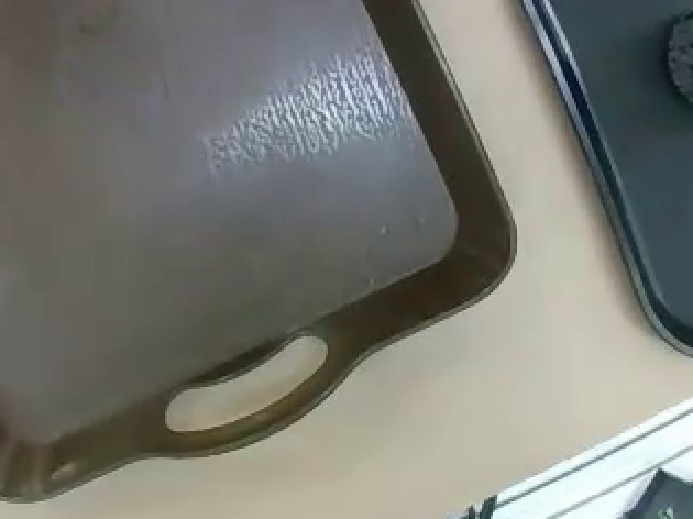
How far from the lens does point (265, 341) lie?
0.379 metres

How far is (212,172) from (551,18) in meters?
0.176

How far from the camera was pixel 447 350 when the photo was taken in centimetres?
38.9

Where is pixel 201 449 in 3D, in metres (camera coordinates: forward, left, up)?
(0.353, 0.067, -0.087)

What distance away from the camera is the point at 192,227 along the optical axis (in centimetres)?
36.7

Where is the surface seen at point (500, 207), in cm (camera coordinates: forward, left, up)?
(35.8, -7.0, 2.4)

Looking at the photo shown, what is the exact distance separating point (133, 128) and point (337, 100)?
0.312 ft

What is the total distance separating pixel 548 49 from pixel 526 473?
0.219 metres

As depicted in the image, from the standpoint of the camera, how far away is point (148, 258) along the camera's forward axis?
0.368 metres

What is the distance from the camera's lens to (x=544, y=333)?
39.2cm

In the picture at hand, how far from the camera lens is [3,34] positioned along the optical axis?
34.3 cm

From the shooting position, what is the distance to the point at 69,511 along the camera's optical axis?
38.7 centimetres

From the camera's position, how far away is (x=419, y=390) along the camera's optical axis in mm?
391

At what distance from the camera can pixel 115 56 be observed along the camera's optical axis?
13.79 inches

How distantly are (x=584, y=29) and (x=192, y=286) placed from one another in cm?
22.6

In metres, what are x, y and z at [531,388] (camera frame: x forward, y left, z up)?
(0.396, -0.095, -0.065)

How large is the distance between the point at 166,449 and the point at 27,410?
0.081 meters

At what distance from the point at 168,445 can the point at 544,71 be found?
0.829ft
